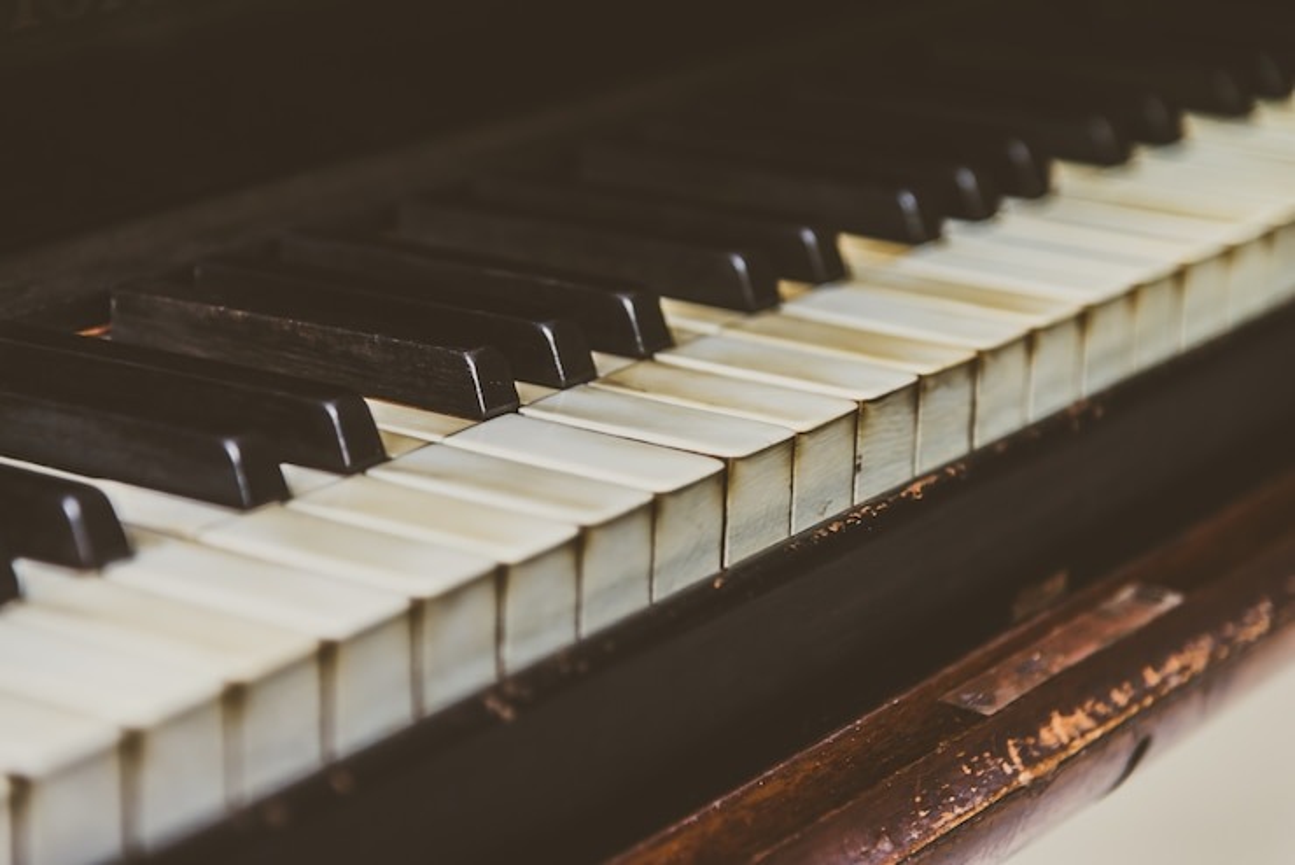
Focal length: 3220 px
depth reading for the black key at pixel 319,342 ... 64.2 centimeters
